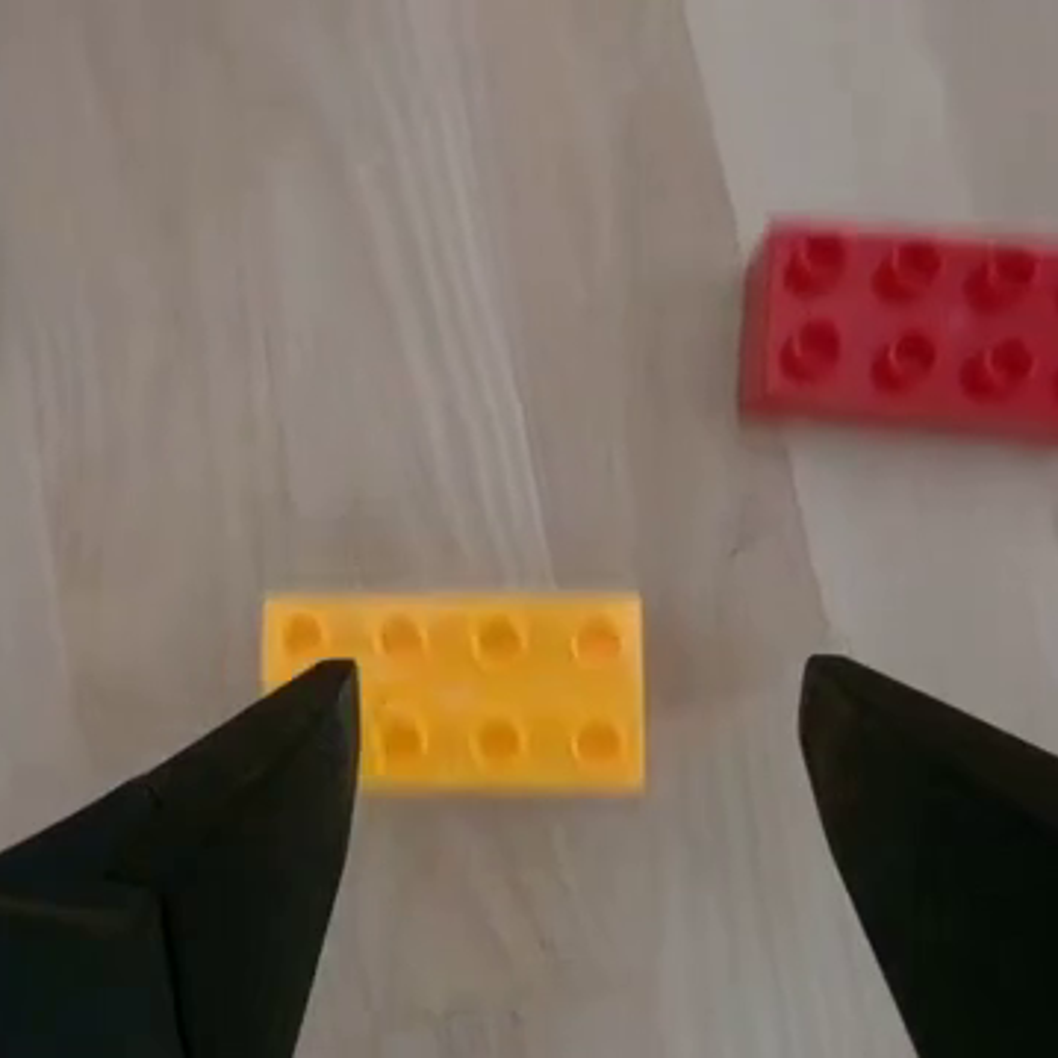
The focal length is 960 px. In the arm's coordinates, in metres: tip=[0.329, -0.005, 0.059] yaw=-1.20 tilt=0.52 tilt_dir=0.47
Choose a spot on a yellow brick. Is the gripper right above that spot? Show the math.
Yellow brick: at (458, 696)
Spot straight below the gripper: (560, 693)
Gap right in the picture ≈ -0.017 m
Gap up in the picture ≈ -0.001 m
Picture right, in the arm's axes = (cos(yaw), sin(yaw)) = (cos(-1.20), sin(-1.20)) = (0.362, -0.932)
Picture up, in the arm's axes = (-sin(yaw), cos(yaw)) = (0.932, 0.362)
Move = gap right × picture right + gap up × picture up = -0.017 × (0.362, -0.932) + (-0.001) × (0.932, 0.362) = (-0.007, 0.015) m
Goal = tip + move = (0.329, -0.005) + (-0.007, 0.015) = (0.322, 0.010) m
Length of the move = √((-0.007)² + 0.015²) = 0.017 m
Lined up (within 0.02 m)? 0.017 < 0.02, so yes
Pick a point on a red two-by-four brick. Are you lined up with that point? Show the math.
Red two-by-four brick: at (938, 331)
Spot straight below the gripper: (560, 693)
Gap right in the picture ≈ 0.064 m
Gap up in the picture ≈ 0.061 m
Picture right, in the arm's axes = (cos(yaw), sin(yaw)) = (cos(-1.20), sin(-1.20)) = (0.362, -0.932)
Picture up, in the arm's axes = (-sin(yaw), cos(yaw)) = (0.932, 0.362)
Move = gap right × picture right + gap up × picture up = 0.064 × (0.362, -0.932) + 0.061 × (0.932, 0.362) = (0.080, -0.038) m
Goal = tip + move = (0.329, -0.005) + (0.080, -0.038) = (0.409, -0.043) m
Length of the move = √(0.080² + (-0.038)²) = 0.089 m
Lined up (within 0.02 m)? 0.089 ≥ 0.02, so no
